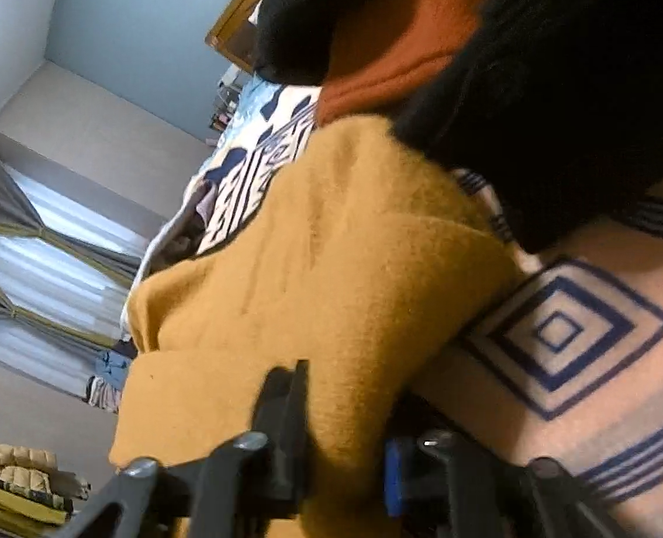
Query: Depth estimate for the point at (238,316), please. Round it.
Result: 9 inches.
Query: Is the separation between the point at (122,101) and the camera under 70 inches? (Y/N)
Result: N.
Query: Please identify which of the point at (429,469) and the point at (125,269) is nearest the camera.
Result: The point at (429,469).
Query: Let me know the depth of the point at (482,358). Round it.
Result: 4 inches.
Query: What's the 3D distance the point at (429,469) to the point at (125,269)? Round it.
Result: 121 inches.
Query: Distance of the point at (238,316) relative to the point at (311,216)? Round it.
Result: 3 inches.
